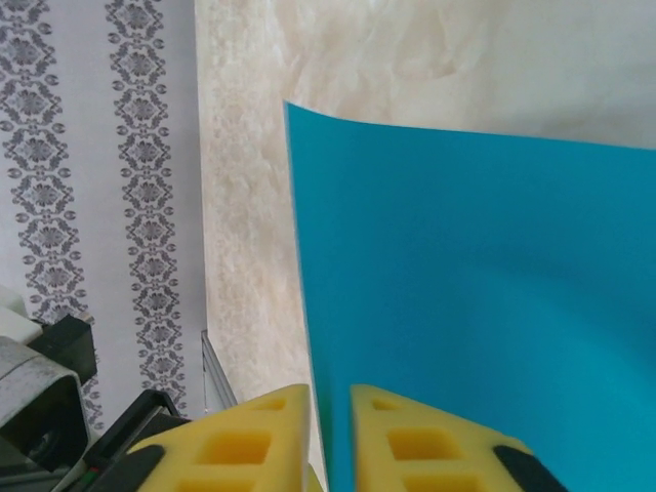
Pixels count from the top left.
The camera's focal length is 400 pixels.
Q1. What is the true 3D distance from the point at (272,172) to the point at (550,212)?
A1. Roughly 23.5 centimetres in a straight line.

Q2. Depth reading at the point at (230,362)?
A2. Estimated at 50.4 centimetres.

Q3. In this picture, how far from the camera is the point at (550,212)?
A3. It's roughly 10.3 centimetres from the lens.

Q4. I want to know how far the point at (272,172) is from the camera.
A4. 31.0 centimetres from the camera.

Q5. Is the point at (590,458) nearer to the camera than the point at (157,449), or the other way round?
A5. That would be the point at (157,449).

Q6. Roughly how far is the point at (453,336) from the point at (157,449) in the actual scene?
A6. Estimated: 8.9 centimetres.

